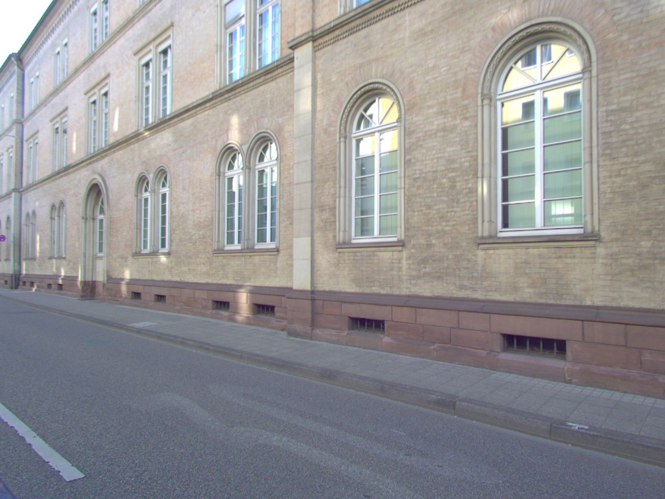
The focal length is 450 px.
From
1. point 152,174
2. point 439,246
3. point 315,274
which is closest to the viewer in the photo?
point 439,246

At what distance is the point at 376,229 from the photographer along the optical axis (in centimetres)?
873

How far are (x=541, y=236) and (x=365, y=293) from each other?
3119mm

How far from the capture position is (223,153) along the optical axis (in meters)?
11.9

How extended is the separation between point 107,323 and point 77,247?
33.3 feet

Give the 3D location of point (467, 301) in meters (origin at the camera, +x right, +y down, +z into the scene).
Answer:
(1.98, 0.75, 6.56)

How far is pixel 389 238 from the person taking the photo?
25.6 ft

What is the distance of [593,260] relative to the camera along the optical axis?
5.41 m

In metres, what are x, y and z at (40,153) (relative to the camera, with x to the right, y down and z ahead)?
(-16.21, -5.19, 24.99)

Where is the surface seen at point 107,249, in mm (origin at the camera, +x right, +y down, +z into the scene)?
(-8740, 15, 17421)

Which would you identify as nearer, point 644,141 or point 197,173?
point 644,141

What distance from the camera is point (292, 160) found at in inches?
388

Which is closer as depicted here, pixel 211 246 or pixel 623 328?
pixel 623 328

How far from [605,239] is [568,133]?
177 centimetres

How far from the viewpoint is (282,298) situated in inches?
389

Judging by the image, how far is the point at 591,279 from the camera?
17.9ft

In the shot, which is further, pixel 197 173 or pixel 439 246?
pixel 197 173

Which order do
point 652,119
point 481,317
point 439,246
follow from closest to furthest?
1. point 652,119
2. point 481,317
3. point 439,246

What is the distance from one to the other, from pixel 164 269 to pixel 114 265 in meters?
4.19

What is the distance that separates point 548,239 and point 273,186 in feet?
22.4

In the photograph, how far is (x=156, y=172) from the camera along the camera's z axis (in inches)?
576

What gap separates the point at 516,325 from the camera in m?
5.97

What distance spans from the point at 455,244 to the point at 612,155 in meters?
2.28
